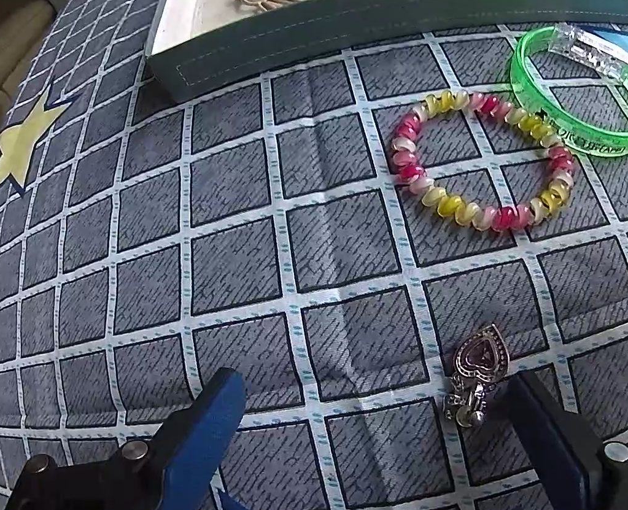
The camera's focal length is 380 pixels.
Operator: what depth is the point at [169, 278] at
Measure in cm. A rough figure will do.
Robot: 15 cm
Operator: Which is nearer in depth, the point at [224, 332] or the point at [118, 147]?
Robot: the point at [224, 332]
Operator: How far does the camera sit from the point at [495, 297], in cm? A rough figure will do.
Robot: 11 cm
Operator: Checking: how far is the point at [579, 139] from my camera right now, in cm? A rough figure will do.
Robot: 12 cm
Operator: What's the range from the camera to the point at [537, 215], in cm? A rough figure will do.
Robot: 12 cm
